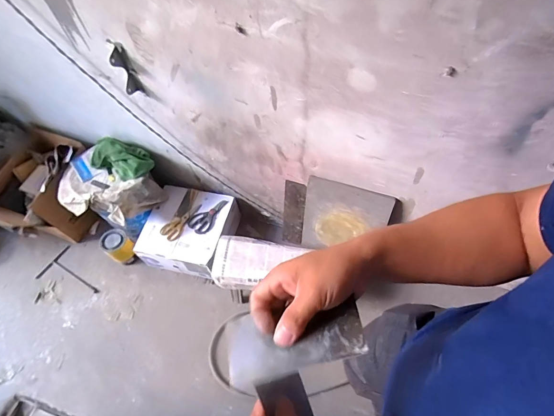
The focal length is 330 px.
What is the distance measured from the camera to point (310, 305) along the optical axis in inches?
11.55

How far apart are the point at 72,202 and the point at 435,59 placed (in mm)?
1318

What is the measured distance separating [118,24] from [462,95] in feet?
2.957

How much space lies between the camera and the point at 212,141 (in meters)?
1.218

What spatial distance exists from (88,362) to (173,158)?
859mm

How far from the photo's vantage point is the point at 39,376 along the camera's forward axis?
1315 mm

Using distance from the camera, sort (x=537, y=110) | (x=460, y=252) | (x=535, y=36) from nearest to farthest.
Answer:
(x=460, y=252), (x=535, y=36), (x=537, y=110)

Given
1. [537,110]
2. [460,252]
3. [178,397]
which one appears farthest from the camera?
[178,397]

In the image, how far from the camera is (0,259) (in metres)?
1.587

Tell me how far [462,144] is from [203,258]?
986mm

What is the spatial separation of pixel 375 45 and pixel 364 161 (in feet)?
1.229

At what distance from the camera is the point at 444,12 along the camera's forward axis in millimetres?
602

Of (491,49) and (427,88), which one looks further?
(427,88)

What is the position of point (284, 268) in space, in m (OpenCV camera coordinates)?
(0.008, 0.060, 0.324)

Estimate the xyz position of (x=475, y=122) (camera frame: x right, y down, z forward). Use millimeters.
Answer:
(480, -206, 758)

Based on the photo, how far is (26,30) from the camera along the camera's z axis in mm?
1047

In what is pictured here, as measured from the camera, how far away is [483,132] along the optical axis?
77.6cm

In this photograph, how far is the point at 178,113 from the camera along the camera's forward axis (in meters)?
1.153

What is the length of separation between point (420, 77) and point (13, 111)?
1753mm

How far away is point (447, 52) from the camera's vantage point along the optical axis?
2.157 feet

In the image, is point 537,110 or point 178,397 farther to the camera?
point 178,397

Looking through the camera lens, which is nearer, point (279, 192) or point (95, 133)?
point (279, 192)

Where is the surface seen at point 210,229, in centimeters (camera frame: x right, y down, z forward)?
(-26.5, 9.1, 138.9)
